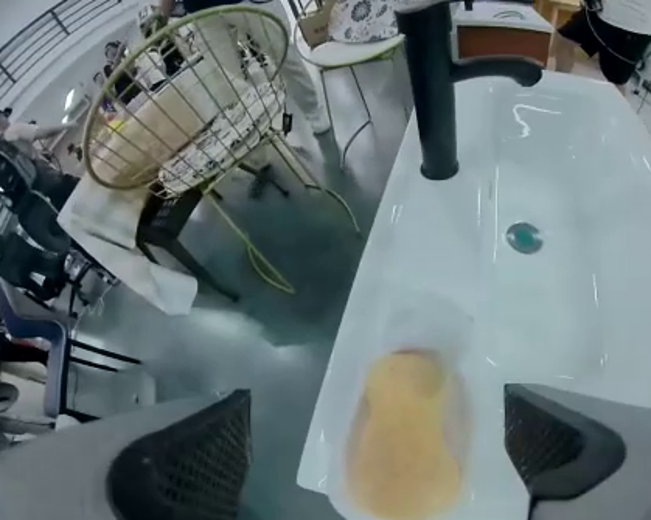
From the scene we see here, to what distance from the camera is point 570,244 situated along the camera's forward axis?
23.5cm

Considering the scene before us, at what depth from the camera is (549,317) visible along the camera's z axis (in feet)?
0.709

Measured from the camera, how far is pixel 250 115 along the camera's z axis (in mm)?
518

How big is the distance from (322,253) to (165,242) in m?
0.550

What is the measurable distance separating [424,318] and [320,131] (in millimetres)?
1364

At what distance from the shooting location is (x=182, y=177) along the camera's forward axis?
537 mm

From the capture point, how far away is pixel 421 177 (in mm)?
259

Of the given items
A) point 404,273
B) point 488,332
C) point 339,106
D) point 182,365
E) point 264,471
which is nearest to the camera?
point 404,273

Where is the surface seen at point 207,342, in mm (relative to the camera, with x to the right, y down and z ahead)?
(-505, 334, 938)

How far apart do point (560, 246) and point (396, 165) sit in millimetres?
281

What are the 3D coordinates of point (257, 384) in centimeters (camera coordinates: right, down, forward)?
(-25.4, 42.9, 76.9)

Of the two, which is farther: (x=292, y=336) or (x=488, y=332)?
(x=292, y=336)

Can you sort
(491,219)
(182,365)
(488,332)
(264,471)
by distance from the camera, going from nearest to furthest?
(488,332) < (491,219) < (264,471) < (182,365)

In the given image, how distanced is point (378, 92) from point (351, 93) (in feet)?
0.623

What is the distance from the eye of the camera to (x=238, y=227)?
1175 mm

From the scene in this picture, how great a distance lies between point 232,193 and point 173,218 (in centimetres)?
61.6

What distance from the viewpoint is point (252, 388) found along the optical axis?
2.523 feet

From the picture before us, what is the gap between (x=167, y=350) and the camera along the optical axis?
40.36 inches

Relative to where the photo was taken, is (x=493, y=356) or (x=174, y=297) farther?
(x=174, y=297)

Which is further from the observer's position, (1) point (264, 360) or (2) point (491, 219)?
(1) point (264, 360)

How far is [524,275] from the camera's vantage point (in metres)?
0.258

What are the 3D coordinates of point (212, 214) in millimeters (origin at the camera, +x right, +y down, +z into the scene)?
(-653, -258, 1329)

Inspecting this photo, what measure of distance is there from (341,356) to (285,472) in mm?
747
